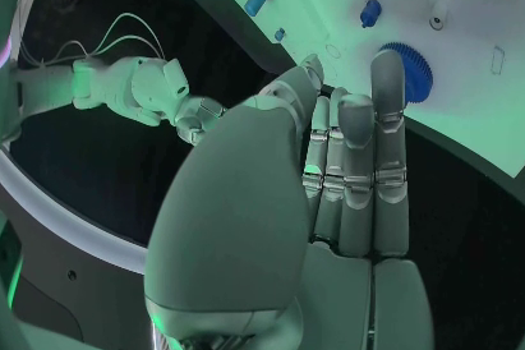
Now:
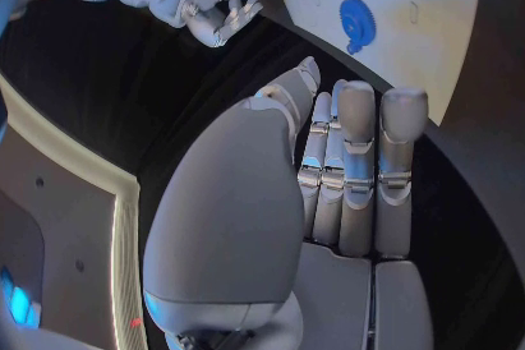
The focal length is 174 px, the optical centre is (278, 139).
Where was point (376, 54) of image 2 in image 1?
[427, 108]
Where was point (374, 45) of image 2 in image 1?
[426, 99]
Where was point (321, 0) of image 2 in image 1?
[343, 52]
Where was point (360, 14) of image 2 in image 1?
[409, 68]
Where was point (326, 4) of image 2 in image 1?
[351, 56]
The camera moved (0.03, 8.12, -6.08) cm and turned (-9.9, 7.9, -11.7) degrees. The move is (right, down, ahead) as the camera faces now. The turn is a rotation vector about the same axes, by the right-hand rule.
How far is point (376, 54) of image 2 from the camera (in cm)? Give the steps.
Same point in image 1: (427, 108)
Lens distortion: too large to triangulate
Estimated depth ≈ 22.7 cm
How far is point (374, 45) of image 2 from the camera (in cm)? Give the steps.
Same point in image 1: (426, 99)
Lens distortion: too large to triangulate
Estimated depth ≈ 21.7 cm
